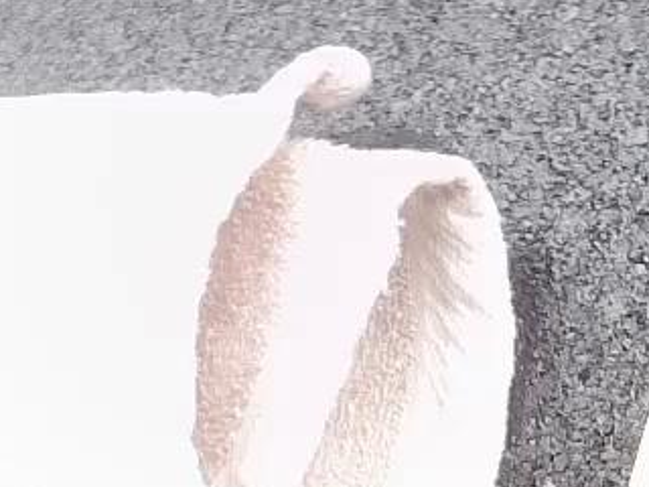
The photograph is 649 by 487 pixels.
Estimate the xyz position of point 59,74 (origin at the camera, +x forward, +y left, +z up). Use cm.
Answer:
(25.7, 6.2, 4.0)

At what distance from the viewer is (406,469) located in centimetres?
17.9

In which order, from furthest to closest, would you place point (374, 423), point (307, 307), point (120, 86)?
point (120, 86) → point (374, 423) → point (307, 307)

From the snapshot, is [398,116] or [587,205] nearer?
[587,205]

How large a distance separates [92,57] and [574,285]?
13.1 centimetres

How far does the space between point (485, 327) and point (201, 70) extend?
0.299 feet

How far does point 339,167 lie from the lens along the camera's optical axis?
17.0 centimetres

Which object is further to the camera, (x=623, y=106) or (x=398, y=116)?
(x=398, y=116)

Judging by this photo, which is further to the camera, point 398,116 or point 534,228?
point 398,116

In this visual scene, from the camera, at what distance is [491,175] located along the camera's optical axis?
0.624 ft

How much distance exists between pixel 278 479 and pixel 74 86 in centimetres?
12.9

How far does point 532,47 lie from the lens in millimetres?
193

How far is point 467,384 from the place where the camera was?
17.7 cm

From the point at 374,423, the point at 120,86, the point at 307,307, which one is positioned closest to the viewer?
the point at 307,307

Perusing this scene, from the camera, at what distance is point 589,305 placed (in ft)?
0.569

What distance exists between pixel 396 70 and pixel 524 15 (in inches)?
1.06

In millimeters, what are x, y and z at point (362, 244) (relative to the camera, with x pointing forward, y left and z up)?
(160, -5, 0)

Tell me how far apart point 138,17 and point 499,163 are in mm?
100

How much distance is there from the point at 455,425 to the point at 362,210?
0.040 metres

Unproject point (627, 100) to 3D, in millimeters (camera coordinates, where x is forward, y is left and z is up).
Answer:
(180, -51, 24)

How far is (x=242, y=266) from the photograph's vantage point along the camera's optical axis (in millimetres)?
175

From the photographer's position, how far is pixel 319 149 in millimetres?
180

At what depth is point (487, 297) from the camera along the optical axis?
17.5cm
